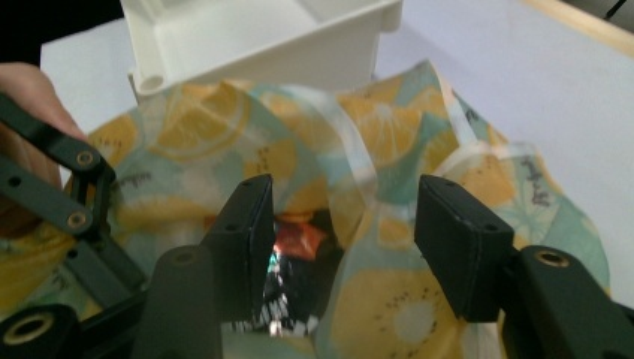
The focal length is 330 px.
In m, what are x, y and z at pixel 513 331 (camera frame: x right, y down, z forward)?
(0.040, 0.031, 0.065)

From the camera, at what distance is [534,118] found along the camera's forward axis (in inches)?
9.94

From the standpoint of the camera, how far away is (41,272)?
0.12 m

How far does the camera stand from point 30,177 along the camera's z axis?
109 millimetres

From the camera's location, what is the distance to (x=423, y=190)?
3.70 inches

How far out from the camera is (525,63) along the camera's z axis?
0.29m

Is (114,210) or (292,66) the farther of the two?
(292,66)

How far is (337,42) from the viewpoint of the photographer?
0.754 ft

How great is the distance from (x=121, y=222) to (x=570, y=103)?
1.042 ft

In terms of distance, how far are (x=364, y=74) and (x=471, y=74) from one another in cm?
10.2

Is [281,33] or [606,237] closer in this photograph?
[606,237]

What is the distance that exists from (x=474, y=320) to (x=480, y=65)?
283 mm

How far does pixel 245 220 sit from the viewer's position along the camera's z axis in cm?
7.3

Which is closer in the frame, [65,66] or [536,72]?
[536,72]

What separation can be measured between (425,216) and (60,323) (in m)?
0.08

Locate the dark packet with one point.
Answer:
[289,278]

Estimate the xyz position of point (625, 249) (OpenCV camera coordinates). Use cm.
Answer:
(18.2, 4.1, 19.0)

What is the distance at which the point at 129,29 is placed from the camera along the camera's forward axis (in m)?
0.34
